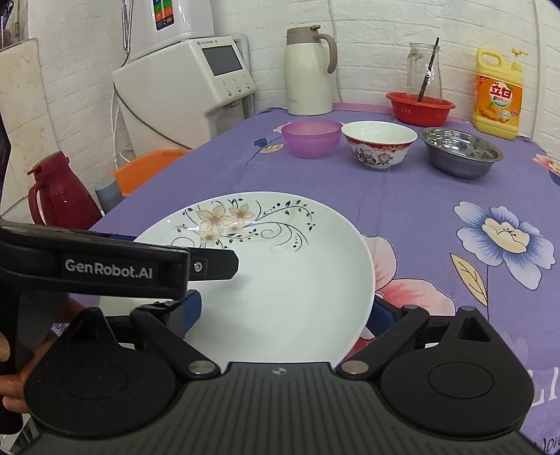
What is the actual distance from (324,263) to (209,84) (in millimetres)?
634

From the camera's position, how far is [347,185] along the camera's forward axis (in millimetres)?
317

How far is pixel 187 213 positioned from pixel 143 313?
0.404 feet

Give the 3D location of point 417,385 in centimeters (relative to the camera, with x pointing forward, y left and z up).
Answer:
(4.5, -3.1, -3.6)

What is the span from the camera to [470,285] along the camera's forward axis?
17.0 cm

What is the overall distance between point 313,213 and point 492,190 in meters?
0.299

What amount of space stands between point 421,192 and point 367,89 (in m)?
0.531

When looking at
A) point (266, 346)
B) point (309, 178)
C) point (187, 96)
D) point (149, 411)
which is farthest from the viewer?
point (187, 96)

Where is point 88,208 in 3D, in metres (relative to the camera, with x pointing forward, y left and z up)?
(0.418, 0.385, 0.037)

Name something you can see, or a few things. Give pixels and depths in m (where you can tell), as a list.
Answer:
- purple bowl (312,138): 0.365 m
- red-patterned white bowl (380,144): 0.298 m
- glass jar (414,76)
- yellow detergent bottle (497,98)
- white thermos jug (310,70): 0.584 m
- steel bowl (462,152)

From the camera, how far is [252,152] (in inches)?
17.66

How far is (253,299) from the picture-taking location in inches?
5.81

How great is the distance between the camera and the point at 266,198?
0.640 ft

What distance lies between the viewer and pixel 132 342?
0.074m

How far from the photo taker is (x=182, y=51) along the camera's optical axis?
1.803 ft

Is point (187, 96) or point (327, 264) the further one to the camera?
point (187, 96)

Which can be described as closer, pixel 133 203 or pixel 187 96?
pixel 133 203

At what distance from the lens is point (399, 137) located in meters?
0.354
